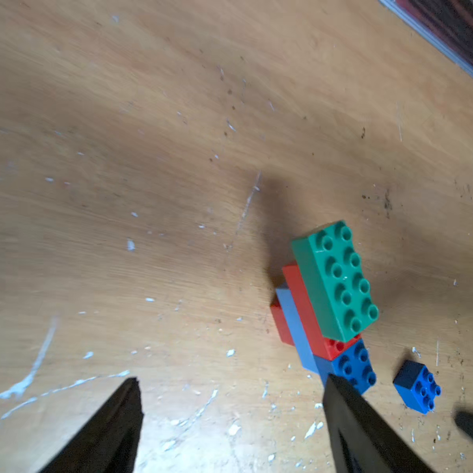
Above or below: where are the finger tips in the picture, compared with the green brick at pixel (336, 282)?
below
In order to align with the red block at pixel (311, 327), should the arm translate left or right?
right
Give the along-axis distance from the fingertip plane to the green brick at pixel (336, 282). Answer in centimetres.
about 7.0 centimetres
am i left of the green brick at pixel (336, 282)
yes
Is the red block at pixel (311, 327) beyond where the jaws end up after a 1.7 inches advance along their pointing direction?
yes
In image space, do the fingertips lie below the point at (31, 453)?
no
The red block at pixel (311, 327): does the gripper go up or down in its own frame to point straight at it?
down
